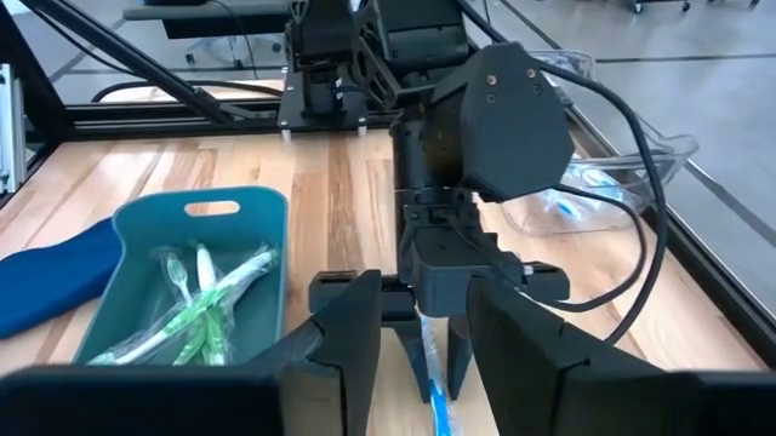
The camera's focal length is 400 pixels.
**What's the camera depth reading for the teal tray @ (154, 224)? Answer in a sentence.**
Looking through the camera, the teal tray is about 346 mm away.

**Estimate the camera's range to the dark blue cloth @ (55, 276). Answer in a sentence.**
In this image, the depth of the dark blue cloth is roughly 358 mm.

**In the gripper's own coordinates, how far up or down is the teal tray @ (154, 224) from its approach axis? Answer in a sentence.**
The up/down move of the end effector in its own frame that lines it up with the teal tray @ (154, 224) is 70 mm down.

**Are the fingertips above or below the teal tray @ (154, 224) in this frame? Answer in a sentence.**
In the frame, the fingertips are below the teal tray @ (154, 224).

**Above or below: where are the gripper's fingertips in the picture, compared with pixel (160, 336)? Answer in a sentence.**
The gripper's fingertips appear above pixel (160, 336) in the picture.

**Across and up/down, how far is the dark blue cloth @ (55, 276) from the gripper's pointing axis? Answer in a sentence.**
Aligning the claw with the dark blue cloth @ (55, 276) in the gripper's frame takes 317 mm left and 120 mm down.

